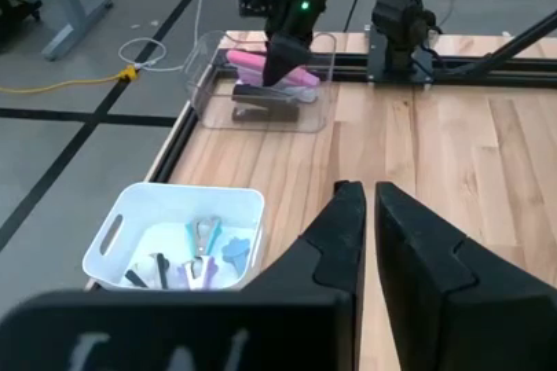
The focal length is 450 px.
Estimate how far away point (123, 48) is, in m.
2.670
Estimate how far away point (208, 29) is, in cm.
279.9
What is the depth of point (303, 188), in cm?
68.3
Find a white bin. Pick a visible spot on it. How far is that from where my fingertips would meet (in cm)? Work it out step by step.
Where the fingertips would meet: pixel (372, 205), depth ≈ 11.0 cm
White bin: pixel (154, 210), depth ≈ 61.9 cm
Forward = object depth - fingertip depth = 61.9 - 11.0 = 50.9 cm
Right of the fingertips ≈ -25.6 cm
Down from the fingertips ≈ 9.7 cm
Distance = sqrt(forward^2 + right^2 + down^2) = sqrt(50.9^2 + (-25.6)^2 + 9.7^2) = 57.8 cm
